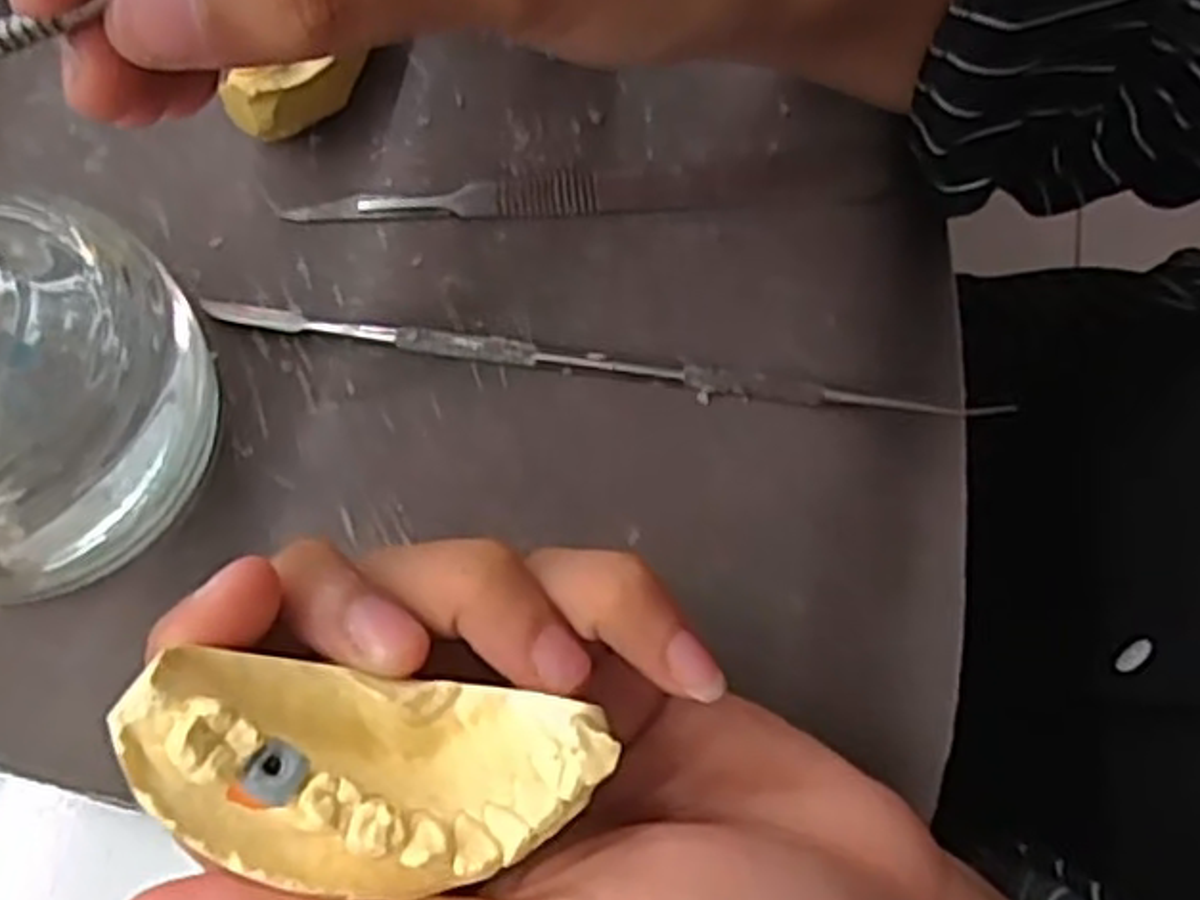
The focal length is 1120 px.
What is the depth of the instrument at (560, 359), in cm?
24.5
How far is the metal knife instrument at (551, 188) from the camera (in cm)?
26.3
